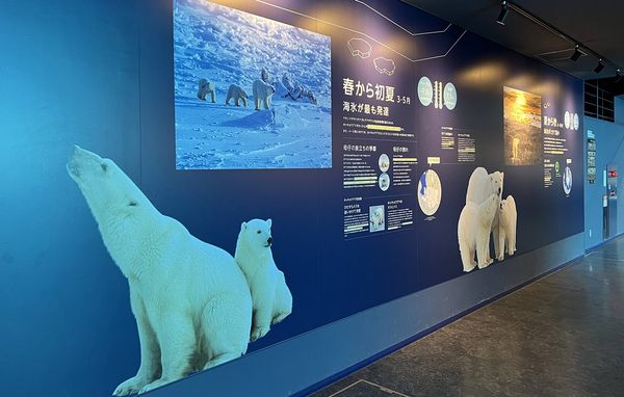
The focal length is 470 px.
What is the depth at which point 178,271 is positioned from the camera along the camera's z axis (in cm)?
252

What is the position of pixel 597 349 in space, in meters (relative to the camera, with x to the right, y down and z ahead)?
(2.41, 1.28, 3.99)

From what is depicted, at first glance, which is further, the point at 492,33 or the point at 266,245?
the point at 492,33

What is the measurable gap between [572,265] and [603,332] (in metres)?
3.19

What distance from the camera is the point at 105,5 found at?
7.26 ft

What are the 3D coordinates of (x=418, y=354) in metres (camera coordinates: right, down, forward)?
(0.89, 1.30, 3.93)

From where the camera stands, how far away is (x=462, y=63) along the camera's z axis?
4.89 meters

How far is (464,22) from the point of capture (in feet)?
15.3

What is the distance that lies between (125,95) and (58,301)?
3.30ft

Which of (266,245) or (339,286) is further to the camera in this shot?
(339,286)

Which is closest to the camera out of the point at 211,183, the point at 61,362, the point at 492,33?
the point at 61,362

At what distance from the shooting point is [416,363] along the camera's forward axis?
3.76 meters

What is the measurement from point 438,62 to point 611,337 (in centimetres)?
298

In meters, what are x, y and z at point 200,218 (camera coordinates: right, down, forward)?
(-0.62, 0.11, 2.62)

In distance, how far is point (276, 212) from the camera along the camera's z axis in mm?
3020

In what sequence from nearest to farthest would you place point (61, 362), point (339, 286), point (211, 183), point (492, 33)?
point (61, 362), point (211, 183), point (339, 286), point (492, 33)

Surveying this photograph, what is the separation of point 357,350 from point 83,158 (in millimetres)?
2456

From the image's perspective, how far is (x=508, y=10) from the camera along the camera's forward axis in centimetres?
430

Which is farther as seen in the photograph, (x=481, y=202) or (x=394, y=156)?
(x=481, y=202)

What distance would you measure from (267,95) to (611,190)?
28.8 feet

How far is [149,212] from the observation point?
7.88ft

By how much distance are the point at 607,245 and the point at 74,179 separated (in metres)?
9.62

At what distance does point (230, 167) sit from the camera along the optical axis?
2756mm
